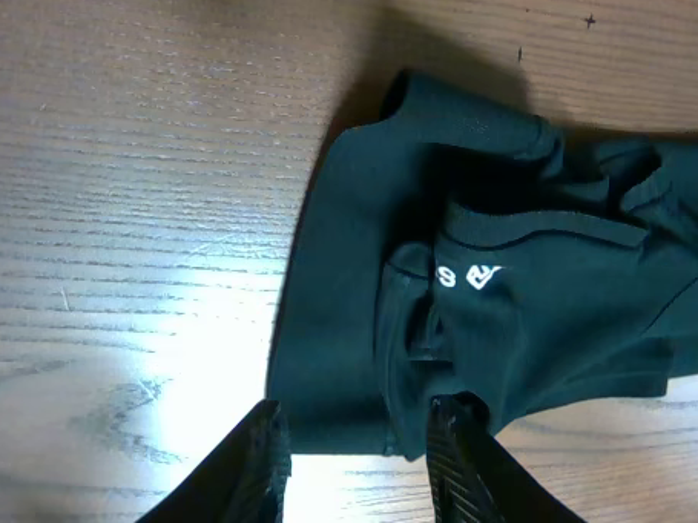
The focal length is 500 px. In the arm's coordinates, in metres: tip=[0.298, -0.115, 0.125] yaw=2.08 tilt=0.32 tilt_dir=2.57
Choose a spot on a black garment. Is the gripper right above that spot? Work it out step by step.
Black garment: pixel (530, 275)
Going straight down, the gripper lands at: (269, 233)
Error right in the image ~ 0.106 m
Error up in the image ~ -0.015 m
Image right, in the arm's axes = (cos(yaw), sin(yaw)) = (cos(2.08), sin(2.08)) = (-0.487, 0.873)
Image up, in the arm's axes = (-sin(yaw), cos(yaw)) = (-0.873, -0.487)
Move = error right * image right + error up * image up = 0.106 * (-0.487, 0.873) + (-0.015) * (-0.873, -0.487) = (-0.039, 0.100) m
New position = tip + move = (0.298, -0.115) + (-0.039, 0.100) = (0.259, -0.015) m
Distance to move = sqrt((-0.039)**2 + 0.100**2) = 0.107 m
Lined up (within 0.02 m)? 0.107 >= 0.02, so no
